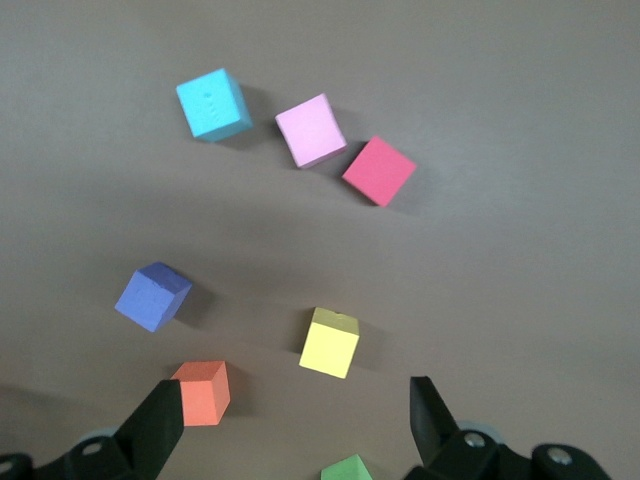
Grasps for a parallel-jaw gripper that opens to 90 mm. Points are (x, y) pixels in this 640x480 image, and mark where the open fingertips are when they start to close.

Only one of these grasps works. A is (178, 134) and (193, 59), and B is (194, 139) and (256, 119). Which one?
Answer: B

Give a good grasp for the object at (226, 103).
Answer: [[208, 71], [230, 143]]

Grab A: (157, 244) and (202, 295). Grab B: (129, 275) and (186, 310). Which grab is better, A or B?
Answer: B

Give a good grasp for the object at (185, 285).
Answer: [[132, 271], [182, 317]]

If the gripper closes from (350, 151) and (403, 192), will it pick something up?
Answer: Yes

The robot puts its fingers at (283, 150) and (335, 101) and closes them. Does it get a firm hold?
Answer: Yes

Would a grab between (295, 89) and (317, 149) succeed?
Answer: No

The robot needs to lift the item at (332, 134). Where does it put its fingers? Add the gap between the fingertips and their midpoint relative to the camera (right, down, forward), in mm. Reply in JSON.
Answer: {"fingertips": [[283, 148], [343, 120]], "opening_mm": 79, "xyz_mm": [-11, -128, 464]}

